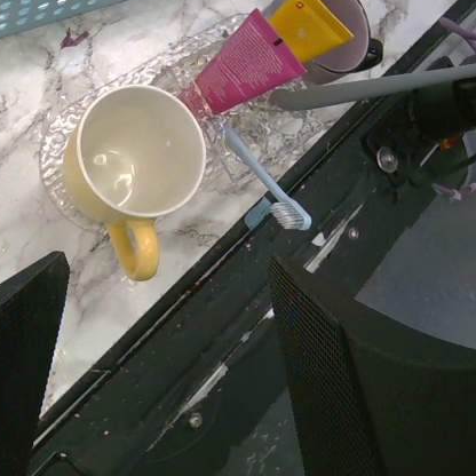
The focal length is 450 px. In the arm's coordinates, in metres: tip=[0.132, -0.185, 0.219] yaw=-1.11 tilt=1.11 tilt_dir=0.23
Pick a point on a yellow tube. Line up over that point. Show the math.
Yellow tube: pixel (307, 26)
Where the gripper would land: (63, 278)
Offset right in the picture ≈ 0.123 m
Offset up in the picture ≈ 0.156 m
Picture right, in the arm's axes = (cos(yaw), sin(yaw)) = (cos(-1.11), sin(-1.11)) = (0.445, -0.896)
Picture up, in the arm's axes = (-sin(yaw), cos(yaw)) = (0.896, 0.445)
Move = offset right * picture right + offset up * picture up = 0.123 * (0.445, -0.896) + 0.156 * (0.896, 0.445) = (0.195, -0.041) m
Target = tip + move = (0.132, -0.185) + (0.195, -0.041) = (0.327, -0.226) m
Length of the move = sqrt(0.195^2 + (-0.041)^2) = 0.199 m
Already lined up (within 0.02 m)? 0.199 >= 0.02, so no
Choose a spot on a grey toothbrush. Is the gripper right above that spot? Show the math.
Grey toothbrush: pixel (290, 213)
Where the gripper would land: (63, 278)
Offset right in the picture ≈ 0.104 m
Offset up in the picture ≈ 0.034 m
Picture right, in the arm's axes = (cos(yaw), sin(yaw)) = (cos(-1.11), sin(-1.11)) = (0.445, -0.896)
Picture up, in the arm's axes = (-sin(yaw), cos(yaw)) = (0.896, 0.445)
Move = offset right * picture right + offset up * picture up = 0.104 * (0.445, -0.896) + 0.034 * (0.896, 0.445) = (0.077, -0.078) m
Target = tip + move = (0.132, -0.185) + (0.077, -0.078) = (0.209, -0.263) m
Length of the move = sqrt(0.077^2 + (-0.078)^2) = 0.110 m
Lined up (within 0.02 m)? 0.110 >= 0.02, so no
